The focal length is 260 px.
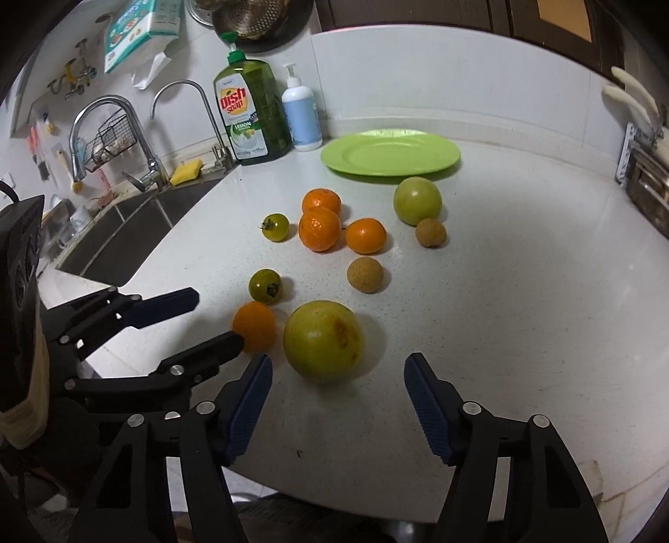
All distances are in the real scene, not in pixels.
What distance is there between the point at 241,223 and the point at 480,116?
49.0cm

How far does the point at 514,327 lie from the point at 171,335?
29.4 centimetres

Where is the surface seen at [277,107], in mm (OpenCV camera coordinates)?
(-117, -346, 401)

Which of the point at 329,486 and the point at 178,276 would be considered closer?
the point at 329,486

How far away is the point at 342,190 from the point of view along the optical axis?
1.054 feet

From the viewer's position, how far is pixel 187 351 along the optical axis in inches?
4.54

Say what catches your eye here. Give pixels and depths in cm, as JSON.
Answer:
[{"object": "empty green plate", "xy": [391, 153], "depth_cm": 38.1}, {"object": "large yellow-green fruit", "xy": [323, 341], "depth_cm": 13.1}]

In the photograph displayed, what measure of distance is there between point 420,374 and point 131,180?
0.806m

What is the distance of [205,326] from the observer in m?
0.206

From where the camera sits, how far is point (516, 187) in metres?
0.285

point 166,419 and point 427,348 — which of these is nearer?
point 166,419

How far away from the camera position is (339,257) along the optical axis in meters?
0.236

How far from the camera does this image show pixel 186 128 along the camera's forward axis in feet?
1.757

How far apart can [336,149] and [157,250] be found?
33.1cm

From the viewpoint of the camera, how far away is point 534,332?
153 mm

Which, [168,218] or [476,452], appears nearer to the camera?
[476,452]

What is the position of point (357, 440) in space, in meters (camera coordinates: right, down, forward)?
(0.011, 0.090, 0.133)

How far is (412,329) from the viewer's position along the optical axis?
17.6cm
